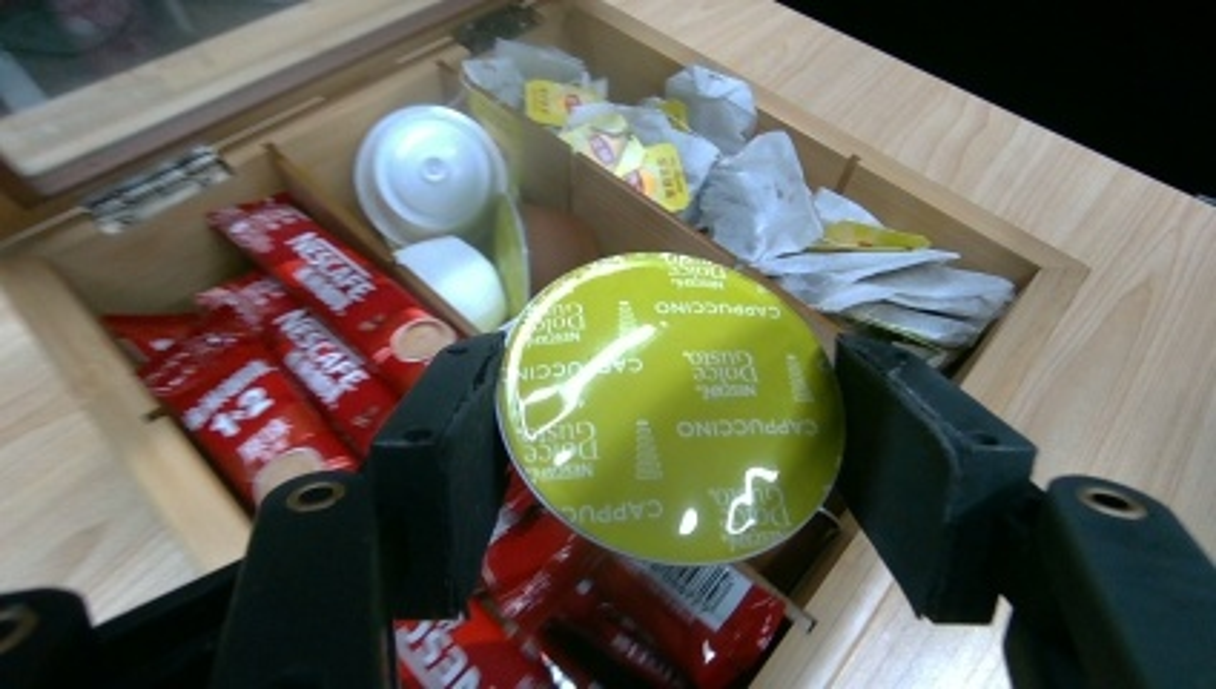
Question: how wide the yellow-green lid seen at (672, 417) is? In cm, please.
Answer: 4.6

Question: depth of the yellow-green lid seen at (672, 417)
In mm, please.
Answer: 80

